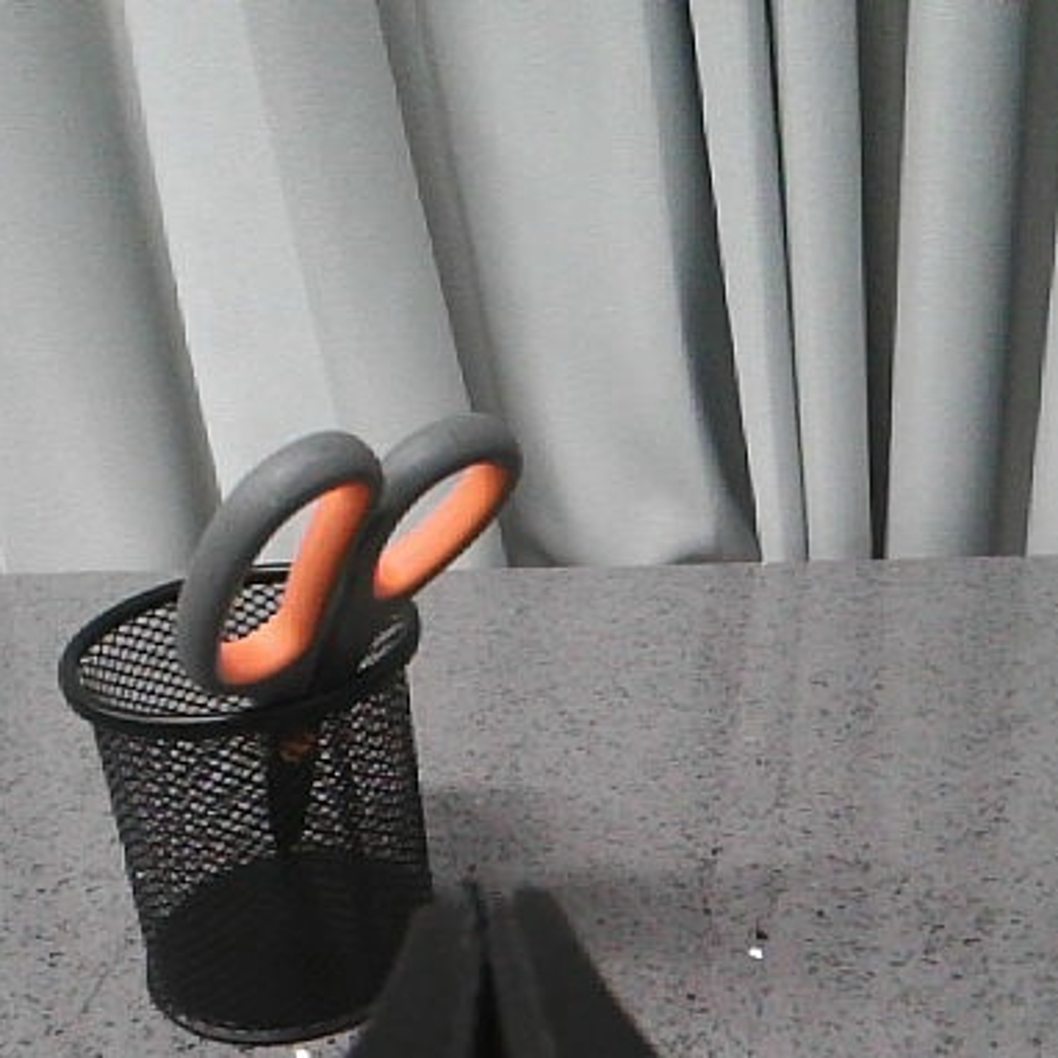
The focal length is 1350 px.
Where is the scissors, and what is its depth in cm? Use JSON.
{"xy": [353, 574], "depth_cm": 27.8}
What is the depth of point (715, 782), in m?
0.432
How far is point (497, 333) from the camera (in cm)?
61.2
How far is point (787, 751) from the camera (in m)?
0.445
